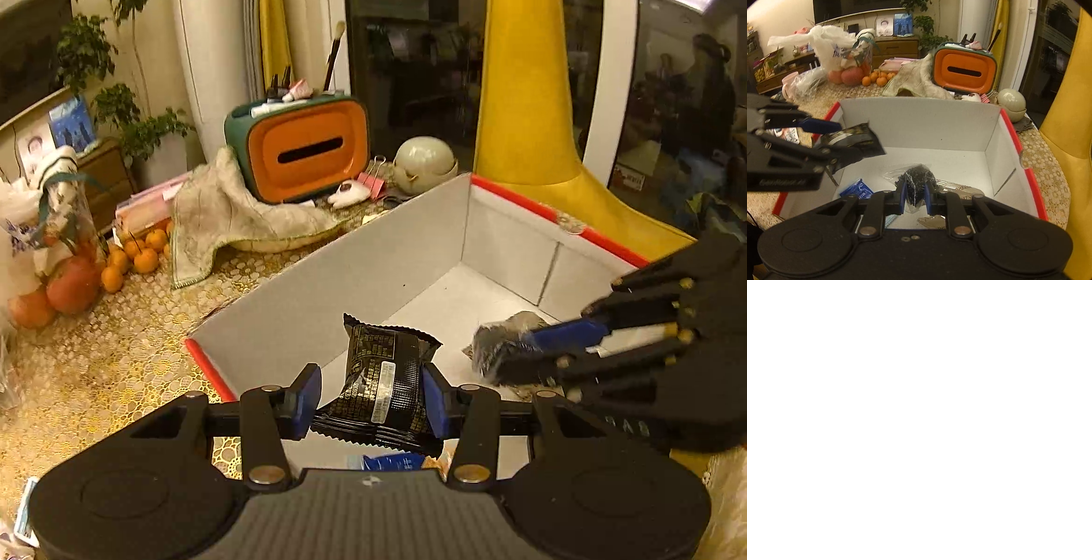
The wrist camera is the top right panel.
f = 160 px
A string stretched from the blue packet located at (857, 189) to the point at (786, 121) would measure 15cm.
In camera coordinates, the point at (781, 190) has a depth of 7cm.
Measured from the camera, the closer of the blue packet located at (857, 189) and the point at (894, 202) is the point at (894, 202).
The z-distance from the camera to the point at (973, 150) is 31cm.
Between the point at (779, 124) and the point at (1041, 191), the one closer to the camera is the point at (779, 124).
Looking through the camera, the point at (786, 121) is about 13cm away.
The straight-line distance between the point at (826, 141) and the point at (1041, 191) is 37cm.
In this image, the depth of the point at (826, 141) is roughly 16cm.
